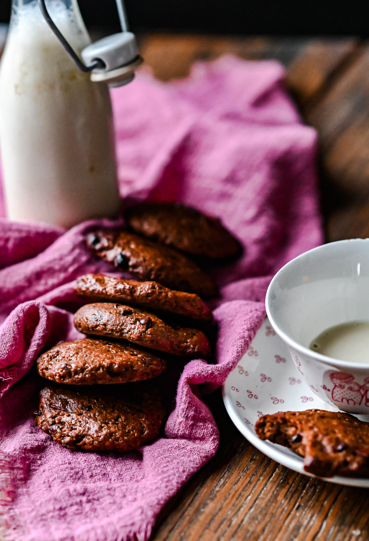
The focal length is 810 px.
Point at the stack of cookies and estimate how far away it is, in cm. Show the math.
Pixel: (132, 330)
Edge pixels: (72, 447), (193, 211)
Size in pixels = sqrt((193 - 72)^2 + (447 - 211)^2) = 265 px
True size: about 13.4 cm
Distance = focal length * true size / size in pixels = 810 * 13.4 / 265 = 41.0 cm
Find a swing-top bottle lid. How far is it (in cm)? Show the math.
Pixel: (112, 51)
Edge pixels: (83, 59), (136, 44)
Size in pixels = sqrt((136 - 83)^2 + (59 - 44)^2) = 55 px
True size: about 3.1 cm
Distance = focal length * true size / size in pixels = 810 * 3.1 / 55 = 45.7 cm
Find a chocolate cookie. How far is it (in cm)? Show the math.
Pixel: (140, 329)
Edge pixels: (76, 312), (209, 348)
Size in pixels = sqrt((209 - 76)^2 + (348 - 312)^2) = 138 px
True size: about 6.9 cm
Distance = focal length * true size / size in pixels = 810 * 6.9 / 138 = 40.5 cm
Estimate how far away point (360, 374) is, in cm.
36.6
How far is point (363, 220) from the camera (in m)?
0.547
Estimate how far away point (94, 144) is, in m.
0.492
